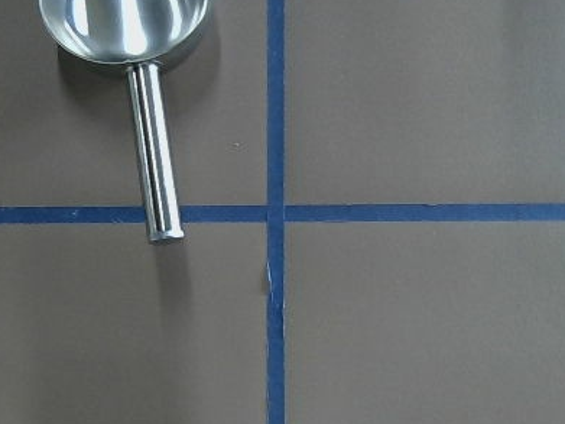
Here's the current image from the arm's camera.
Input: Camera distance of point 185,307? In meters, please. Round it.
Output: Approx. 0.39 meters.
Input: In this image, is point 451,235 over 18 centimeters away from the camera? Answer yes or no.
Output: Yes.
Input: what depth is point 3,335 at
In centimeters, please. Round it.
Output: Approx. 38 centimeters.
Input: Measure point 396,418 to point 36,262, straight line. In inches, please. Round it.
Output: Approx. 9 inches.
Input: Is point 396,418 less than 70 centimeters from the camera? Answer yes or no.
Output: Yes.
